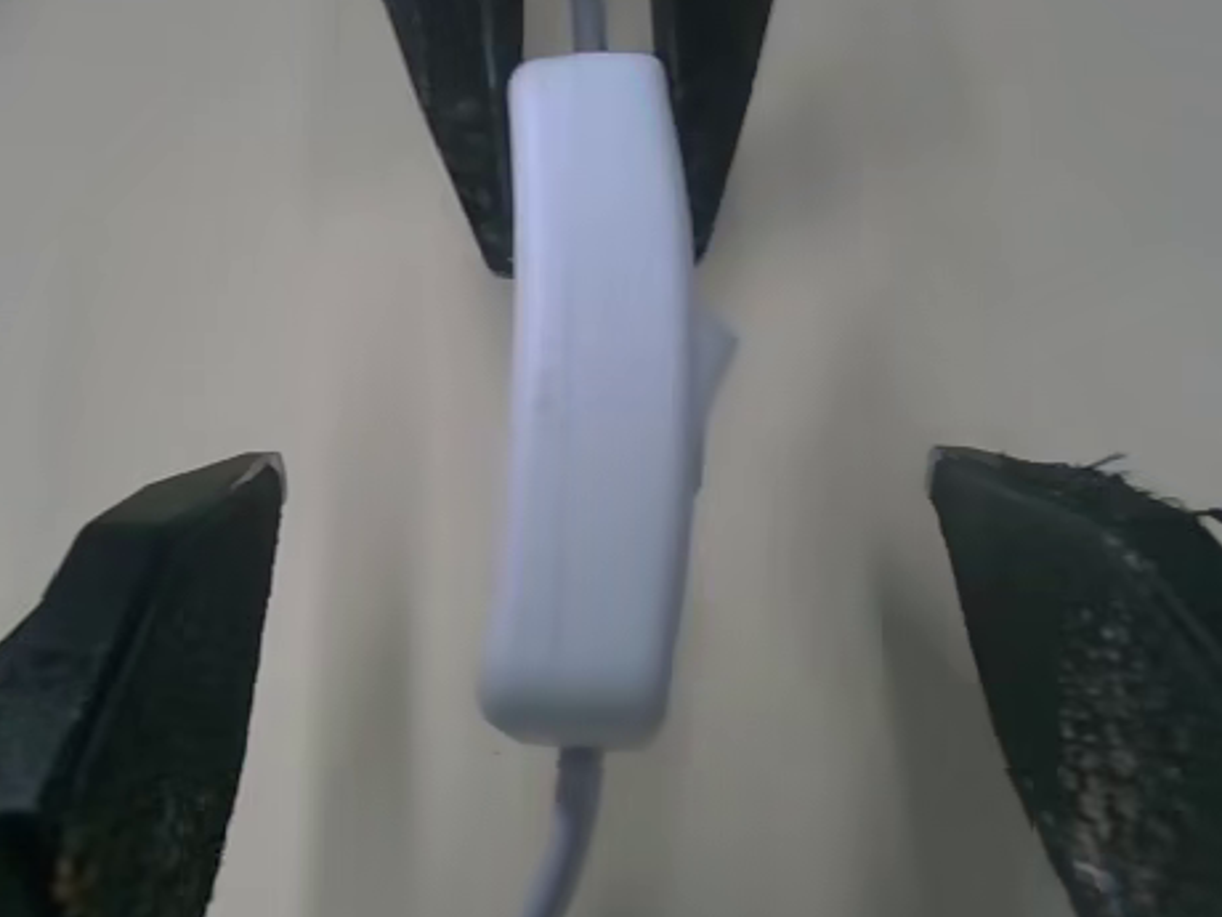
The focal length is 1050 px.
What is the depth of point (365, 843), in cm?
14.4
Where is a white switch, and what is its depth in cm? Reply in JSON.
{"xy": [588, 439], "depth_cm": 8.2}
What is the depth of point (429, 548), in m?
0.158
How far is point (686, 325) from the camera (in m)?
0.084
